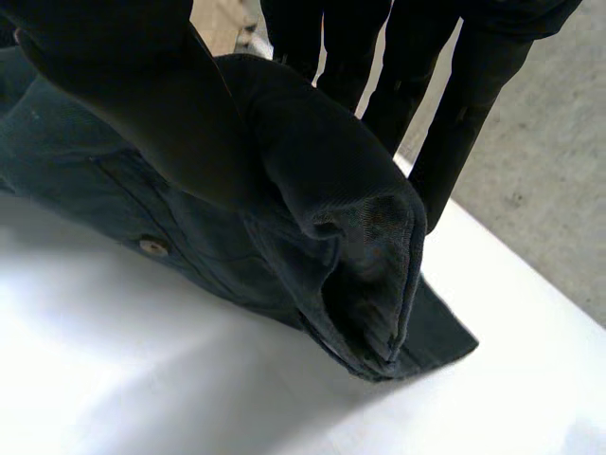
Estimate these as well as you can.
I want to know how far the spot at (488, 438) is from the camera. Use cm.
31.8 centimetres
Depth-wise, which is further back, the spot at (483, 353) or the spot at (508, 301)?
the spot at (508, 301)
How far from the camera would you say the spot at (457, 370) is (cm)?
36.3 centimetres
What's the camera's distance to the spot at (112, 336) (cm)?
24.3 centimetres
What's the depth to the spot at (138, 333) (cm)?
25.1 centimetres
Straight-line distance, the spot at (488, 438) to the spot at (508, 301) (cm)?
24.3 centimetres
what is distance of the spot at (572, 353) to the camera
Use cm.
48.8 centimetres
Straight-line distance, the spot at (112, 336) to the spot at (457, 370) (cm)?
31.1 centimetres
